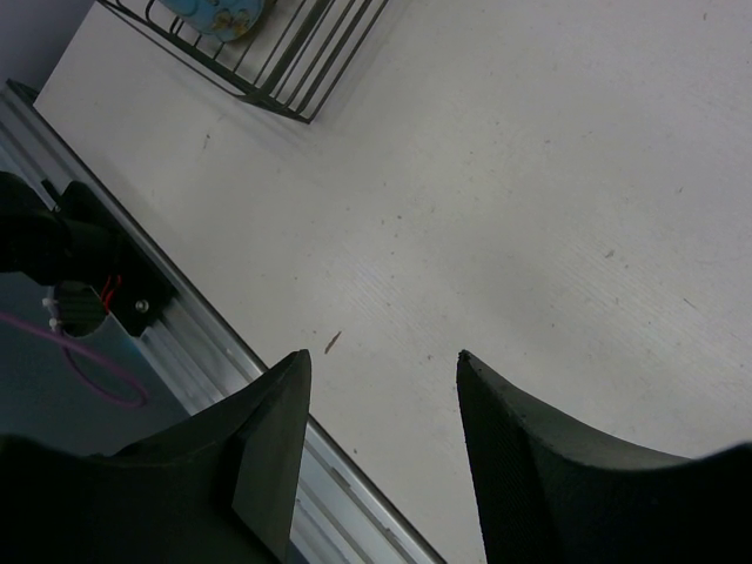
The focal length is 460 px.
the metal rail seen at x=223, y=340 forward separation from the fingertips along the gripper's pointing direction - 16.9 centimeters
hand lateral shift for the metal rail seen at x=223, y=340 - left by 15.7 centimeters
